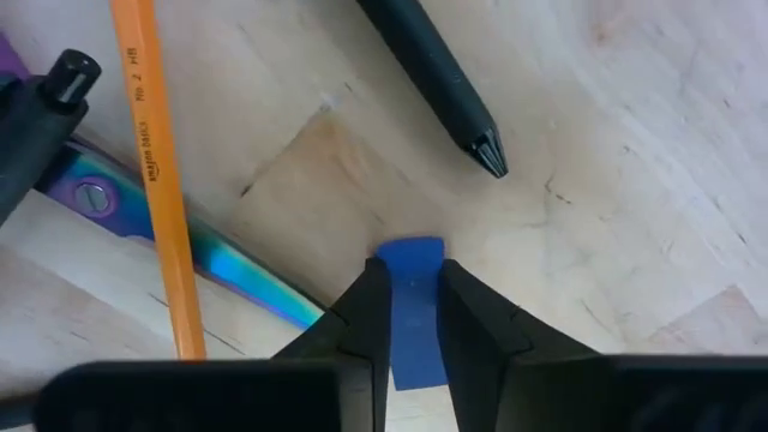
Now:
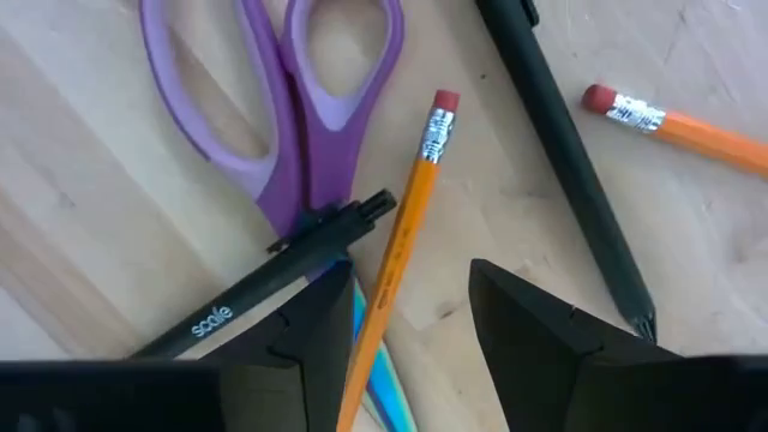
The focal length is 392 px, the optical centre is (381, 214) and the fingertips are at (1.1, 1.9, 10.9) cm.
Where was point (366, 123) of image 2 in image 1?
out of view
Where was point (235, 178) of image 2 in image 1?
out of view
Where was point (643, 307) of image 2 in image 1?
[480, 128]
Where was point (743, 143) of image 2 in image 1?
out of view
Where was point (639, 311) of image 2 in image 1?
[474, 133]
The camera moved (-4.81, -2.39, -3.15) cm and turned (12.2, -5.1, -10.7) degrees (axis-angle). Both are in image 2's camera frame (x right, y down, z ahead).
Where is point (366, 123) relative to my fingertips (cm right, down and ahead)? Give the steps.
Match in image 1: out of view, so can't triangulate
Depth: about 11.8 cm
Right of the camera = (x - centre x) * depth / focal length = (366 - 381) * 11.8 / 392 = -0.5 cm
Down from the camera = (y - centre y) * depth / focal length = (123 - 214) * 11.8 / 392 = -2.7 cm
Offset = (right, down, depth) - fingertips = (-0.5, -2.7, 11.8) - (1.1, 1.9, 10.9) = (-1.6, -4.6, 0.9) cm
Between the fingers? no
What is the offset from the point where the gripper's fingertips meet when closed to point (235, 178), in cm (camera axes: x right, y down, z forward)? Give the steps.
Match in image 1: out of view, so can't triangulate
Depth: about 12.4 cm
Right of the camera = (x - centre x) * depth / focal length = (235 - 381) * 12.4 / 392 = -4.6 cm
Down from the camera = (y - centre y) * depth / focal length = (178 - 214) * 12.4 / 392 = -1.1 cm
Offset = (right, down, depth) - fingertips = (-4.6, -1.1, 12.4) - (1.1, 1.9, 10.9) = (-5.7, -3.0, 1.5) cm
Between the fingers? no
